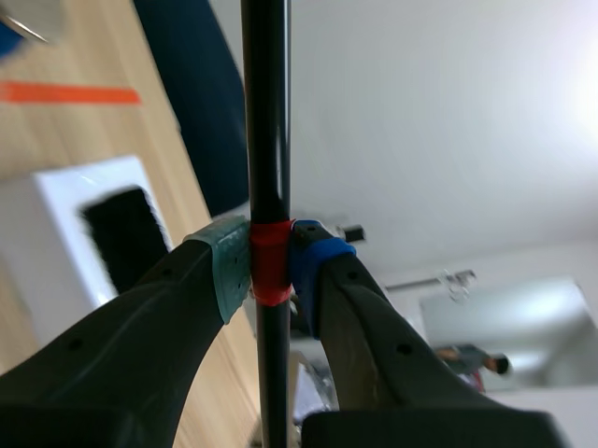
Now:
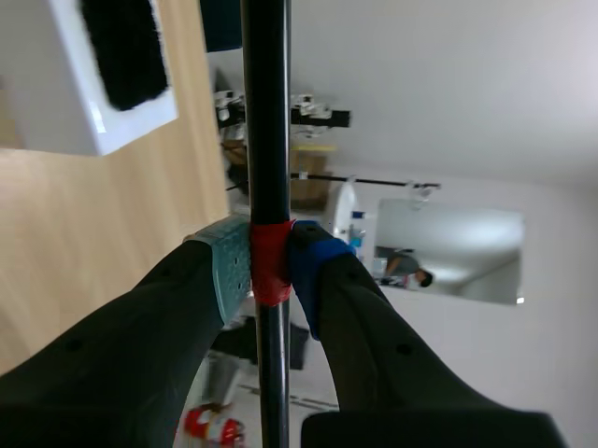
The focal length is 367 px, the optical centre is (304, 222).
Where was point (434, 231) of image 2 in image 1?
[487, 318]
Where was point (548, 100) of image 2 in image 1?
[544, 163]
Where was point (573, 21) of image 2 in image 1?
[532, 97]
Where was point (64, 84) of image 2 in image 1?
[79, 298]
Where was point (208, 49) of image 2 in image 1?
[213, 216]
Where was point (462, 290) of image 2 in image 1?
[546, 377]
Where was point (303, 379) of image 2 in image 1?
out of view
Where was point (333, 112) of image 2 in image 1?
[345, 233]
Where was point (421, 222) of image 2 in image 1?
[469, 312]
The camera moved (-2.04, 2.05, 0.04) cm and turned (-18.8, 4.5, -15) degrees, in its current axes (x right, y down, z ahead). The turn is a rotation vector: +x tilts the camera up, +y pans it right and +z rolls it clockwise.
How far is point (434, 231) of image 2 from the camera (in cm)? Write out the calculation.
In image 1: (487, 318)
Lens distortion: small
With the camera's turn undone = (487, 318) rotated by (18.8, -4.5, 15) degrees = (432, 232)
Parallax in x = 432 - 434 = -2 px, too small to triangulate
Depth by eye: about 274.0 cm
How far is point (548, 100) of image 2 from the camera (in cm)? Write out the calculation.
In image 1: (544, 163)
Lens distortion: small
With the camera's turn undone = (544, 163) rotated by (18.8, -4.5, 15) degrees = (545, 102)
Parallax in x = 545 - 548 = -3 px, too small to triangulate
Depth by eye: about 165.5 cm
